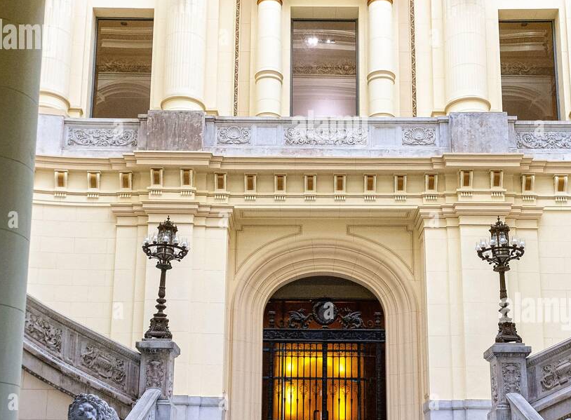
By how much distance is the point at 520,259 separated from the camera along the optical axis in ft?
58.4

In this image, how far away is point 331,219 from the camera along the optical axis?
1867cm

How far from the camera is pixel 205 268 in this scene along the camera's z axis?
17751 mm

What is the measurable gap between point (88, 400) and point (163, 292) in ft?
15.9

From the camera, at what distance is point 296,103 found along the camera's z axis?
20.6 meters

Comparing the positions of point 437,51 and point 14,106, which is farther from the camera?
point 437,51

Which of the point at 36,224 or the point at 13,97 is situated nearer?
the point at 13,97

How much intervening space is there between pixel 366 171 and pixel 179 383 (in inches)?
217

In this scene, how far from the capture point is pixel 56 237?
18.2 meters

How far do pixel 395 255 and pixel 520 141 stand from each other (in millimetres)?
3548

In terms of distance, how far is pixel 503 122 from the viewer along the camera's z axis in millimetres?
17826

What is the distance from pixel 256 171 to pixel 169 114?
2123mm

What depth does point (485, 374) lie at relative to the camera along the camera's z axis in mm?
16806

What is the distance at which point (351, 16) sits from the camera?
68.5 ft

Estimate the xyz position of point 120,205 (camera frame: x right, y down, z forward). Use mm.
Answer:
(-3332, -106, 18178)

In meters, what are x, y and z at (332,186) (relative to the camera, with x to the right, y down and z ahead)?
(0.96, -0.49, 18.07)

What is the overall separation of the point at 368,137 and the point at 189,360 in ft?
18.7

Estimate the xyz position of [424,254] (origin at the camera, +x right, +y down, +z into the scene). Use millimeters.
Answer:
(2801, 893, 17926)

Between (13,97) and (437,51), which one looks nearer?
(13,97)

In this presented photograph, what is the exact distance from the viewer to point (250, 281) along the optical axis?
61.6 ft

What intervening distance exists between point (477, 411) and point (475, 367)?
2.71 ft
